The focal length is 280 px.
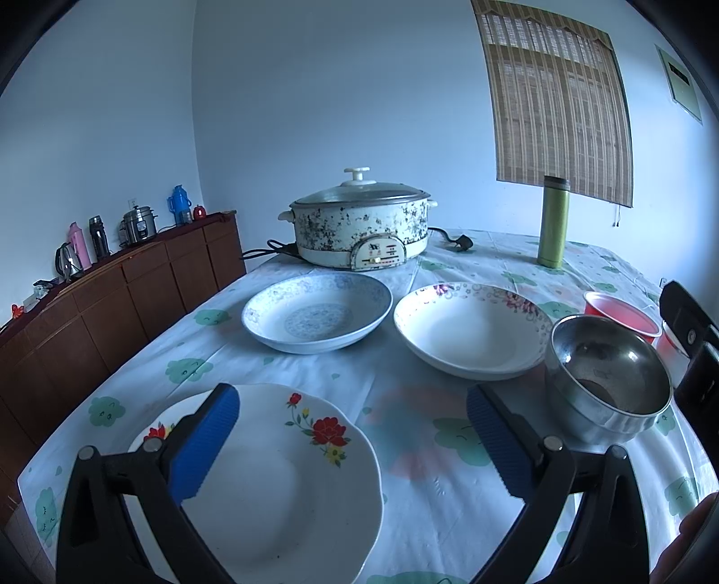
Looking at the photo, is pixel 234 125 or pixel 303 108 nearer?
pixel 303 108

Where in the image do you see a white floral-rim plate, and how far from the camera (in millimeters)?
[472, 332], 287 millimeters

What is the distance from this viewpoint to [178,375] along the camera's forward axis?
25.2 cm

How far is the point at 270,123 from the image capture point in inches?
69.62

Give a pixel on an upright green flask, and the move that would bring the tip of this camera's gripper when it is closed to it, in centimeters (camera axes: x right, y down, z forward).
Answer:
(554, 222), offset (40.0, -20.4, 28.5)

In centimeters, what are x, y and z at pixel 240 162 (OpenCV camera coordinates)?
(-97.1, -125.9, 201.2)

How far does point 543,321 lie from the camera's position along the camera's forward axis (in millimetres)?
246

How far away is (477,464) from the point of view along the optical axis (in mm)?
150

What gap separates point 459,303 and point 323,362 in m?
0.185

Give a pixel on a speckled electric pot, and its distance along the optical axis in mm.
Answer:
(360, 228), 436 mm

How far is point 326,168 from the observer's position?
72.14 inches

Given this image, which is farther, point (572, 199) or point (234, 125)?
point (234, 125)

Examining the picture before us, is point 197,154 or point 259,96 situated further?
point 197,154

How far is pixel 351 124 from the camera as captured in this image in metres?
1.618

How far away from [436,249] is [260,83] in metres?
2.216

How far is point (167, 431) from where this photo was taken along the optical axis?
15.8 cm

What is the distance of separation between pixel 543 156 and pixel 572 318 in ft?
6.121

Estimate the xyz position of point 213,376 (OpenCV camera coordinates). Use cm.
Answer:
(-14.2, 7.1, 25.1)

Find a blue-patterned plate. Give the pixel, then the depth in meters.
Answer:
(317,311), 0.349 meters

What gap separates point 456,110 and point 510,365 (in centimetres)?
182.7

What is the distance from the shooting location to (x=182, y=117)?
5.851 feet

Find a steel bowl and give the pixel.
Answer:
(609, 375)
